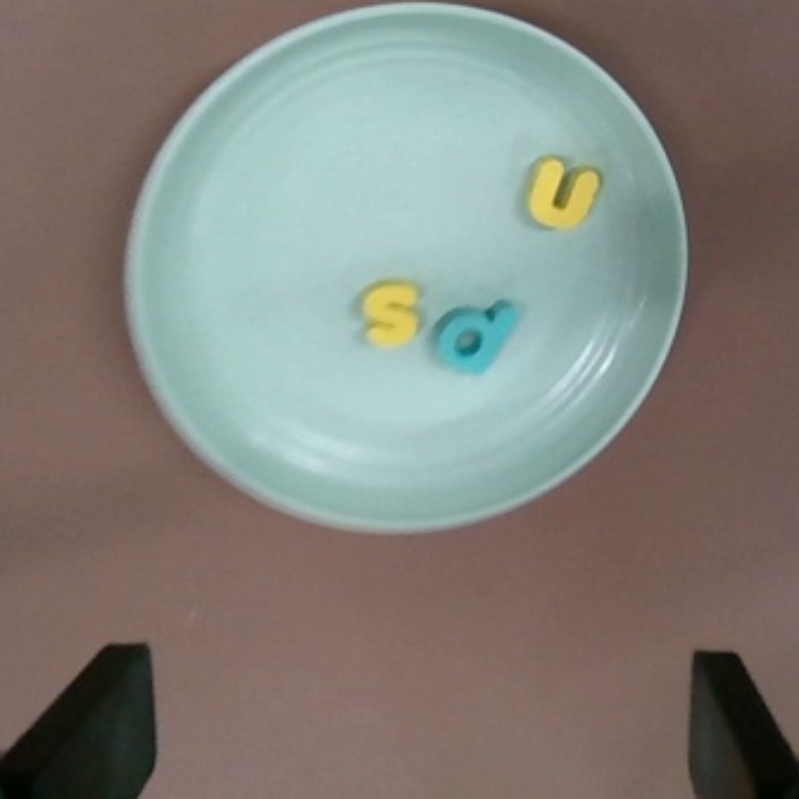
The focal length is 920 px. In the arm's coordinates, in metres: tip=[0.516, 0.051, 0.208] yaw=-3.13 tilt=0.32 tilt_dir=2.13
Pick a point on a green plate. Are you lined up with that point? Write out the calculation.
Green plate: pixel (236, 405)
Going straight down, the gripper lands at: (363, 297)
Offset right in the picture ≈ -0.050 m
Offset up in the picture ≈ -0.038 m
Picture right, in the arm's axes = (cos(yaw), sin(yaw)) = (cos(-3.13), sin(-3.13)) = (-1.000, -0.012)
Picture up, in the arm's axes = (-sin(yaw), cos(yaw)) = (0.012, -1.000)
Move = offset right × picture right + offset up × picture up = -0.050 × (-1.000, -0.012) + (-0.038) × (0.012, -1.000) = (0.050, 0.039) m
Goal = tip + move = (0.516, 0.051) + (0.050, 0.039) = (0.566, 0.090) m
Length of the move = √(0.050² + 0.039²) = 0.063 m
Lined up (within 0.02 m)? 0.063 ≥ 0.02, so no
